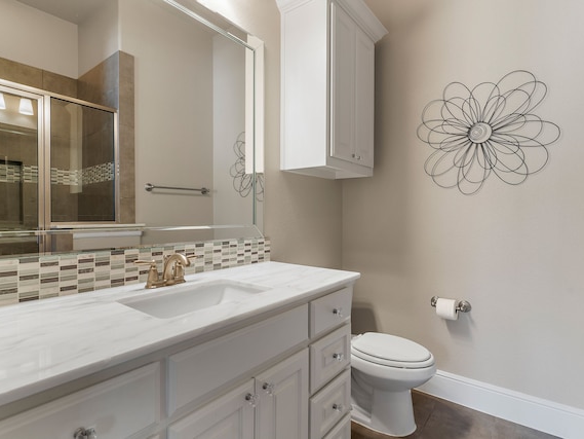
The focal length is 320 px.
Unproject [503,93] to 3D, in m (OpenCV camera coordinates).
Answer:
(1.19, -0.71, 1.79)

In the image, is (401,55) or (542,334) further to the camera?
(401,55)

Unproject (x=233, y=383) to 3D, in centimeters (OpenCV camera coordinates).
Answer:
(-15, 43, 84)

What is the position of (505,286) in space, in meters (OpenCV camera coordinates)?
(1.21, 0.38, 1.80)

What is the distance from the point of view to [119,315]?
82cm

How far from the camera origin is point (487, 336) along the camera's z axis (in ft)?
6.11

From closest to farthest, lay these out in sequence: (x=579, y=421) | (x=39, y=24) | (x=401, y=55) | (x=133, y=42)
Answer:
(x=39, y=24) → (x=133, y=42) → (x=579, y=421) → (x=401, y=55)

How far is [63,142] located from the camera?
1027mm

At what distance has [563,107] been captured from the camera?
1.64 meters

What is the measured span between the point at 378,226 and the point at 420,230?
0.29m

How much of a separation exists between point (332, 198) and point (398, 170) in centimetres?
49

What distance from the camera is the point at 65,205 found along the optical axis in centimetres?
104

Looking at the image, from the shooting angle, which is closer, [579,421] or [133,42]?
[133,42]

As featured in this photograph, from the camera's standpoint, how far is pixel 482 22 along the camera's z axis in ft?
6.05

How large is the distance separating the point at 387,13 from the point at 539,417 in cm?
259

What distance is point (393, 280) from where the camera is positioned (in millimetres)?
2194

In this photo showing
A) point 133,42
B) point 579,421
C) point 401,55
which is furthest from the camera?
point 401,55

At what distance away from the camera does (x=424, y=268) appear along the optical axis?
207cm

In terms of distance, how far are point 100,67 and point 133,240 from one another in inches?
24.6

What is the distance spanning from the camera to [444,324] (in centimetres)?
199

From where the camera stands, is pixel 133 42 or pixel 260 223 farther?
pixel 260 223

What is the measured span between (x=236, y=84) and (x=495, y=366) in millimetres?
2129

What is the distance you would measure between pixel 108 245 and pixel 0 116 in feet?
1.58
